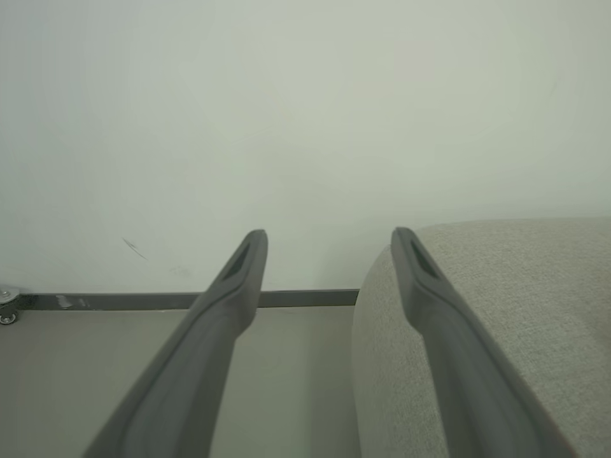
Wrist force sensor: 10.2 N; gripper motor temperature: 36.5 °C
Query: How far would I have to move to get from the point at (101, 84) to the caster wheel near (4, 318) in a straight line in meters? Answer in a sentence.
Result: The distance is about 0.61 m.
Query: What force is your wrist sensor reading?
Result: My wrist force sensor is reading 10.2 N.
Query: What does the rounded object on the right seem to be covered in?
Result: It seems to be covered in a woven, light grey fabric.
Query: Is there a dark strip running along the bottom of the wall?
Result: Yes, a dark grey strip runs along the base of the wall.
Query: Tell me how far into the scene the caster wheel near (4, 318) sits, measured from the camera. Answer in meters. Answer in a sentence.
Result: The camera is 0.73 m from the caster wheel near (4, 318).
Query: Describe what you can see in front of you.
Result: My two grey gripper fingers reach up into view in front of a plain pale wall with a dark strip along its base. A rounded, light grey object with a textured surface fills the lower right, and the floor is a smooth grey. At the far left edge, part of a small metallic object that looks like a caster wheel is visible.
